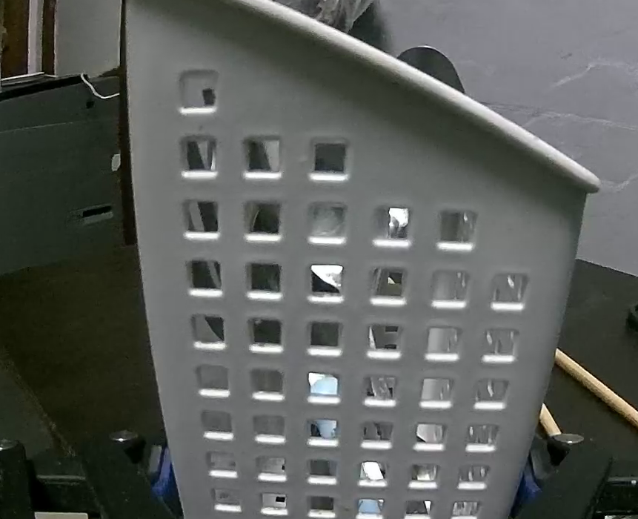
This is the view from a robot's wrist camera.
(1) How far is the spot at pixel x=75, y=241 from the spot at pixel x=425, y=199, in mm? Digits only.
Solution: 1109
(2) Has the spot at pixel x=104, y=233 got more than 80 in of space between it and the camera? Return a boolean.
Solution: false
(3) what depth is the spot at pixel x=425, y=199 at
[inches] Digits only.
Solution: 3.4
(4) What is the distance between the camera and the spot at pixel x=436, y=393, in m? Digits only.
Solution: 0.098
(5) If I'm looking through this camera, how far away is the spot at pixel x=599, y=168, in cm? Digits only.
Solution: 48.8
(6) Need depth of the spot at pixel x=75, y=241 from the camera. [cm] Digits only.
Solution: 107.1
